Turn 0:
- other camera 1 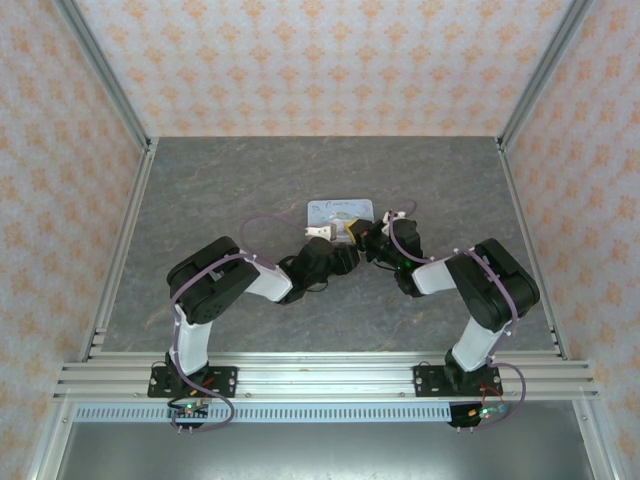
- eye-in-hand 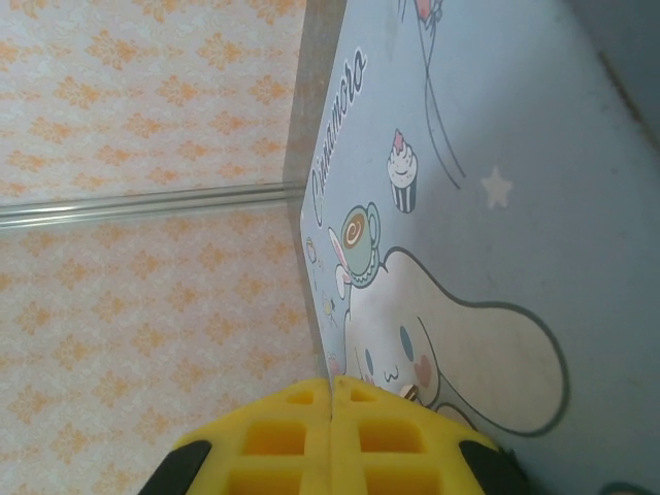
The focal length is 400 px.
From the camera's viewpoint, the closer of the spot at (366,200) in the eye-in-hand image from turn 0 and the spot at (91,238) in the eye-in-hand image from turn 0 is the spot at (366,200) in the eye-in-hand image from turn 0.
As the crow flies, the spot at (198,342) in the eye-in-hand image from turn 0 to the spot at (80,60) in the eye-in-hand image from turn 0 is 47.2 centimetres.
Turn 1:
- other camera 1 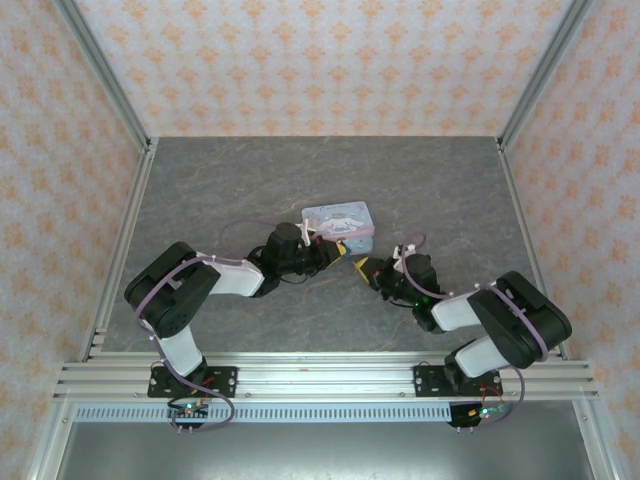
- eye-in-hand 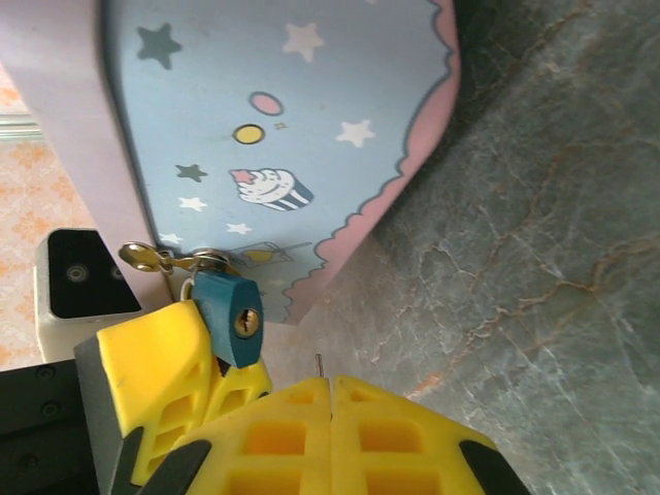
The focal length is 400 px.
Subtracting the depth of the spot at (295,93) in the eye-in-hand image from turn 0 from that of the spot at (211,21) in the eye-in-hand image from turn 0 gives -10.5 centimetres.
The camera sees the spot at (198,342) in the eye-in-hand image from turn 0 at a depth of 72.5 centimetres.
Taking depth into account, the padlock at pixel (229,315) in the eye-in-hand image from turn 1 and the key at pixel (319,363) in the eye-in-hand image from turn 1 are 21.5 centimetres apart.
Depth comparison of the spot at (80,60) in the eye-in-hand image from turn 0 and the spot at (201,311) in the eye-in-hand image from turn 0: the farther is the spot at (201,311) in the eye-in-hand image from turn 0.
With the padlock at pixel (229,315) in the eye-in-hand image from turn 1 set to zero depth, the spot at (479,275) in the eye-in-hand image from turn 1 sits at 2.1 centimetres.
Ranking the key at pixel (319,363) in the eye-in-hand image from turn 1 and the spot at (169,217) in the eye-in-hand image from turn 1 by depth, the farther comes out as the key at pixel (319,363) in the eye-in-hand image from turn 1.
